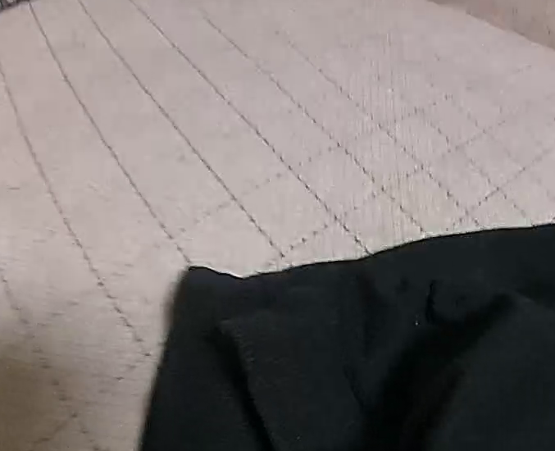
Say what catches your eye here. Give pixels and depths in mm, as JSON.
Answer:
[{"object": "pink quilted sofa seat", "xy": [114, 191], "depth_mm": 217}]

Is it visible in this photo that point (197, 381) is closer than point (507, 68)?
Yes

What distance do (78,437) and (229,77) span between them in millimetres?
206

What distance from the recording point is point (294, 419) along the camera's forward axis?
14.4 cm

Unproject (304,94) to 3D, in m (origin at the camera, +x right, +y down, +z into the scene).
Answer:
(0.012, -0.076, 0.286)

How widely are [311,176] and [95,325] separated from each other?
121 millimetres

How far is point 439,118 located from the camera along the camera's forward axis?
0.977ft

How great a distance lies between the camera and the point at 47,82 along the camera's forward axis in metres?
0.262

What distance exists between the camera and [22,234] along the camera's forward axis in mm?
196

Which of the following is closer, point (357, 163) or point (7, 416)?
point (7, 416)

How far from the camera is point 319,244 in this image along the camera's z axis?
8.48 inches

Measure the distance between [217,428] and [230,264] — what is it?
0.072 meters

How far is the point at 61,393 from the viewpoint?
15.7 cm

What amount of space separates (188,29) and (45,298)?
207 mm

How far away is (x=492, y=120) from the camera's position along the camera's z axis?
0.312 meters

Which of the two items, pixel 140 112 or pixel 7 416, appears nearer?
pixel 7 416

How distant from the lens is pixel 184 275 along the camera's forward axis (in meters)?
0.192

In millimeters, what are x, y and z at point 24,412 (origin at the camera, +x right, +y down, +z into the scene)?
(-91, 55, 149)
